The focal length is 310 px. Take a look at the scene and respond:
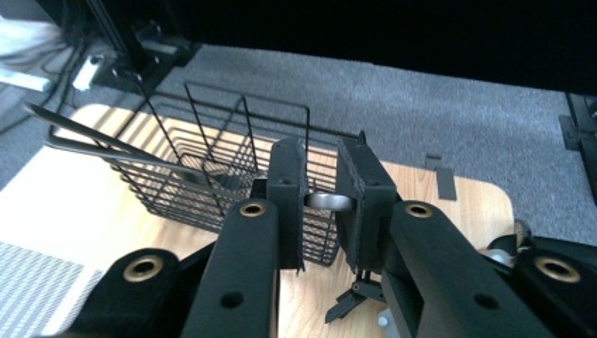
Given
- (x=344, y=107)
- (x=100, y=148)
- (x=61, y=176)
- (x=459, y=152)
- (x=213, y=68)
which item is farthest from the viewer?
(x=213, y=68)

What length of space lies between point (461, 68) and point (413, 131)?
285mm

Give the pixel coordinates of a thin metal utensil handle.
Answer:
[328,203]

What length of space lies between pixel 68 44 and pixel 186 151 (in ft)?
5.634

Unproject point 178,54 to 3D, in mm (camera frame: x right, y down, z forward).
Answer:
(-607, -579, 1532)

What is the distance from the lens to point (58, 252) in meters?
0.326

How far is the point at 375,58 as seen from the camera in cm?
119.4

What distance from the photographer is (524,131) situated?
1.228 meters

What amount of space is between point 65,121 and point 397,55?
45.66 inches

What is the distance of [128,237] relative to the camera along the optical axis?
0.336 meters

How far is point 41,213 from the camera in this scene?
35.3 cm

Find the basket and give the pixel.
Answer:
(211,169)

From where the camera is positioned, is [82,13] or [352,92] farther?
[82,13]

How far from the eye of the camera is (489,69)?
1.107 m

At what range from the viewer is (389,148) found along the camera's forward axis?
119.1 centimetres

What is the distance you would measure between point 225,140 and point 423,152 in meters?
0.963

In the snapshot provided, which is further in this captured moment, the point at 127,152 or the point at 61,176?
the point at 61,176

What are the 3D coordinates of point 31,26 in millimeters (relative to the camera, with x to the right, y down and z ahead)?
(-1466, -787, 1669)

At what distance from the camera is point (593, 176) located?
1086 millimetres
